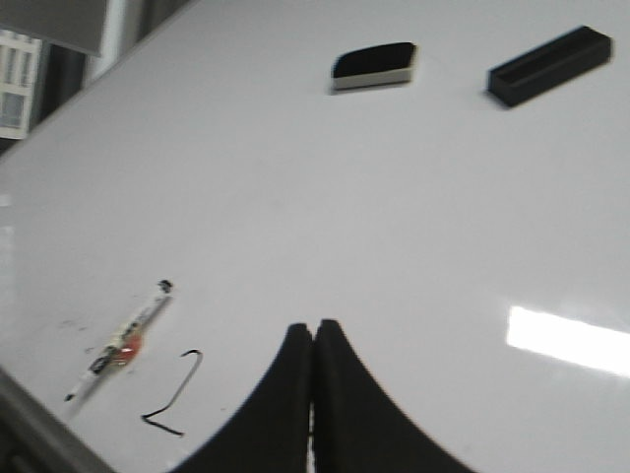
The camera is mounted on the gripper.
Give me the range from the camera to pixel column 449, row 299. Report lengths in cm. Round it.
41 centimeters
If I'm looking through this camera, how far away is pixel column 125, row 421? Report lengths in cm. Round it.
44 centimeters
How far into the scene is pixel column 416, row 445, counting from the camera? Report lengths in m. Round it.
0.07 meters
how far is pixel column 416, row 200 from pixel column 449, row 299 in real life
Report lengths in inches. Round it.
5 inches
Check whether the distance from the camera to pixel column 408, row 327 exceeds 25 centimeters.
Yes
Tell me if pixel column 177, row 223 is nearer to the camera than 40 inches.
Yes
